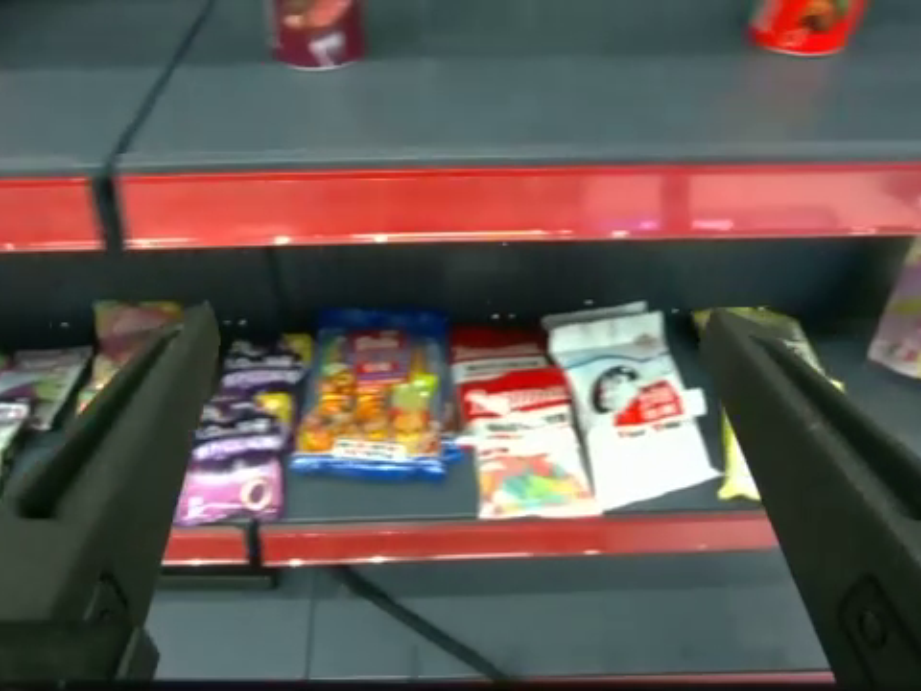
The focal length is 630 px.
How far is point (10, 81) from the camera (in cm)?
42.4
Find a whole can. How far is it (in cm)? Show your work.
Location: (306, 54)
Endpoints: (273, 34), (361, 34)
Apparent span = 361 - 273 = 88 px
Real span ~ 5.9 cm
Distance = focal length * real span / apparent span = 630 * 5.9 / 88 = 42.2 cm
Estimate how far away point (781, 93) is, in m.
0.393
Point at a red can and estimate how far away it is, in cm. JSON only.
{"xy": [799, 27], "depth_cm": 42.7}
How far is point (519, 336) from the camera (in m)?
0.790
